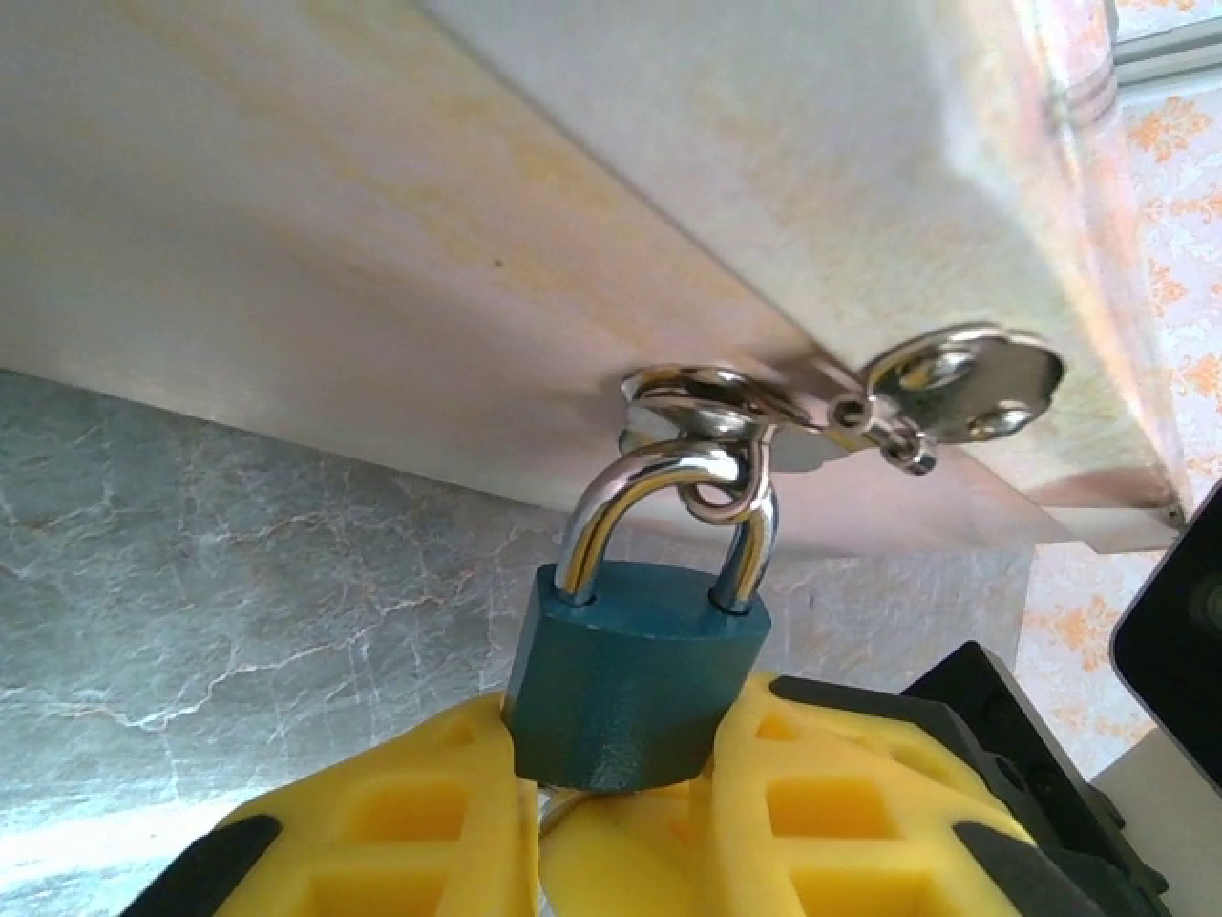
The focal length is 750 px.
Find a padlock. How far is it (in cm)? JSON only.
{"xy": [634, 660], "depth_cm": 7.6}
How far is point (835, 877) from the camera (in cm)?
5.8
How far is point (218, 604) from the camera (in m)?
0.13
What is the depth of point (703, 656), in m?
0.08
